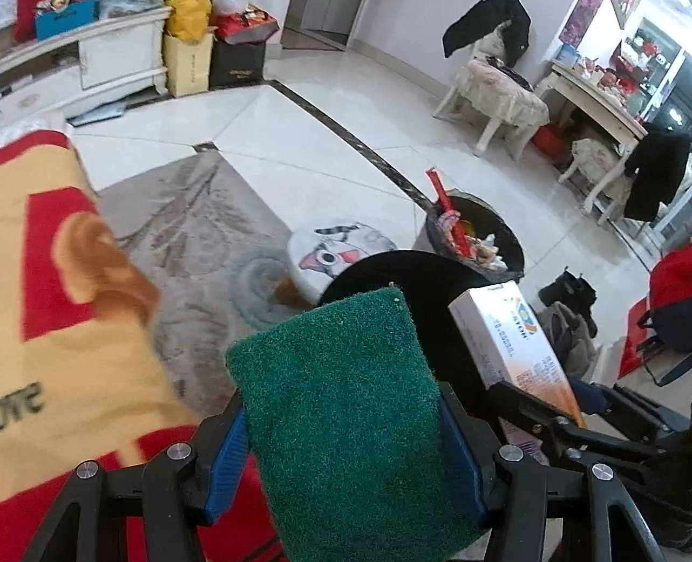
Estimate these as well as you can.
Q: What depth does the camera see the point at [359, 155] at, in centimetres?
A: 132.2 cm
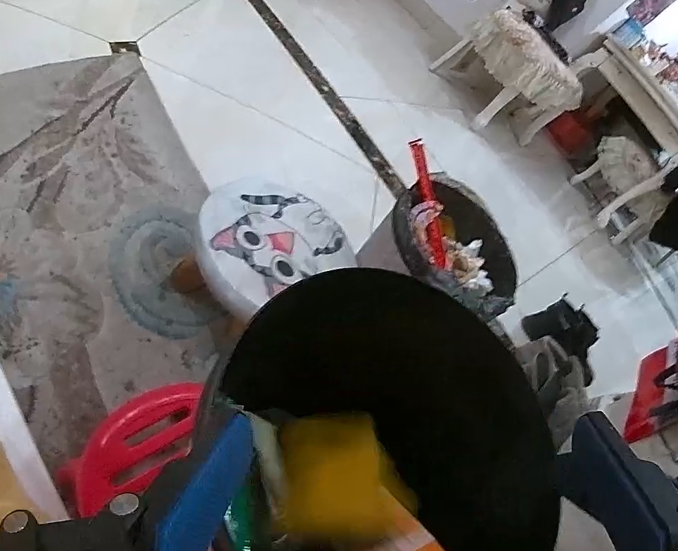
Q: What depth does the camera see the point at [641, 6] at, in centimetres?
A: 161.4 cm
